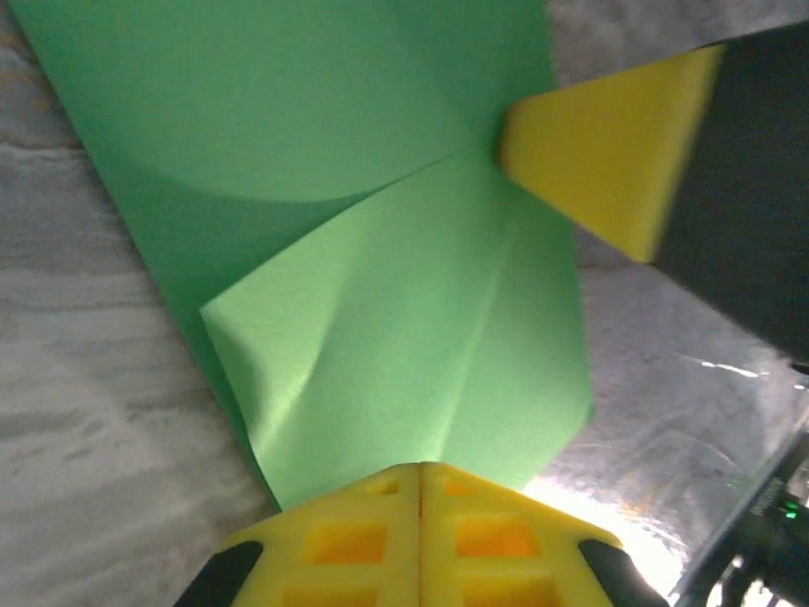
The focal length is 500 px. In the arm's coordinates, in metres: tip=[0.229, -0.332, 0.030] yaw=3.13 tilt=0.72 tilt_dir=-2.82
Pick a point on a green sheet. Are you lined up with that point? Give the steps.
Green sheet: pixel (411, 334)
Where the gripper would land if lowered straight down: (369, 456)
Error right in the image ≈ 0.012 m
Error up in the image ≈ 0.025 m
Image right, in the arm's axes = (cos(yaw), sin(yaw)) = (cos(3.13), sin(3.13)) = (-1.000, 0.012)
Image up, in the arm's axes = (-sin(yaw), cos(yaw)) = (-0.012, -1.000)
Move = error right × image right + error up × image up = 0.012 × (-1.000, 0.012) + 0.025 × (-0.012, -1.000) = (-0.012, -0.025) m
Target = tip + move = (0.229, -0.332) + (-0.012, -0.025) = (0.217, -0.357) m
Distance to move = √((-0.012)² + (-0.025)²) = 0.028 m
Lined up (within 0.02 m)? 0.028 ≥ 0.02, so no
